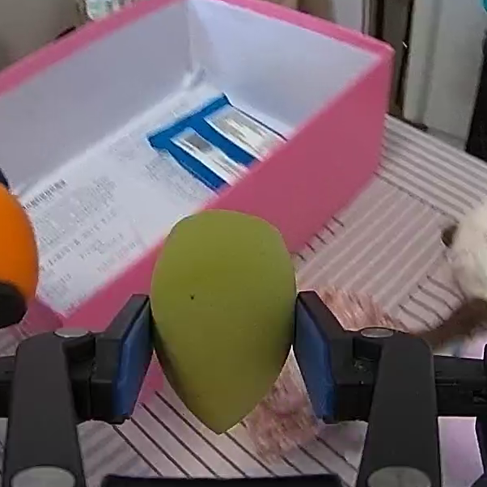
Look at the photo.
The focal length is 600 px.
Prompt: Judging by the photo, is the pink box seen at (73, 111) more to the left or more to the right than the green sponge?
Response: Left

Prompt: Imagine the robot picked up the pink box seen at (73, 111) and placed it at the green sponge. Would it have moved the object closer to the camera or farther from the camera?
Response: Closer

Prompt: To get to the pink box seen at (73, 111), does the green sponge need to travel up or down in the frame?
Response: Up

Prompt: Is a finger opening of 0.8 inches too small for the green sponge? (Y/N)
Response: Y

